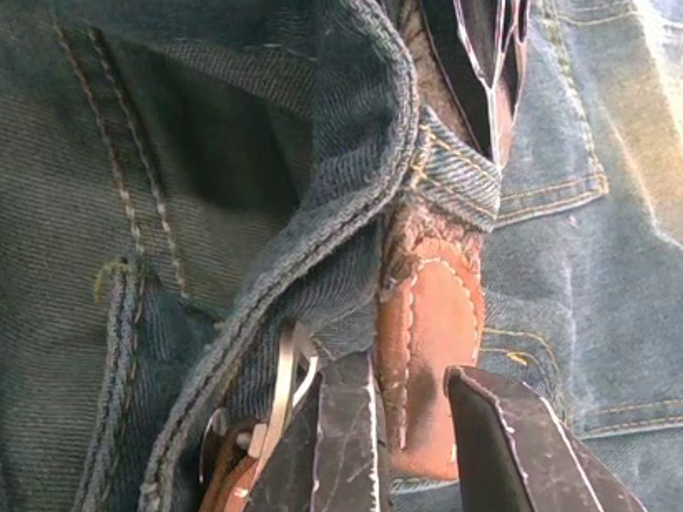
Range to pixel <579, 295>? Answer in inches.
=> 9.0in.
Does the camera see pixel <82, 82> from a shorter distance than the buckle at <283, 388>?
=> No.
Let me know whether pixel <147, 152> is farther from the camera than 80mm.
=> Yes.
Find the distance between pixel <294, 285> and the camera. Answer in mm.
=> 108mm.
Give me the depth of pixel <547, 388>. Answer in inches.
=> 8.2in.
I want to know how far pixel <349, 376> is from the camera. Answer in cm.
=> 8.8cm.
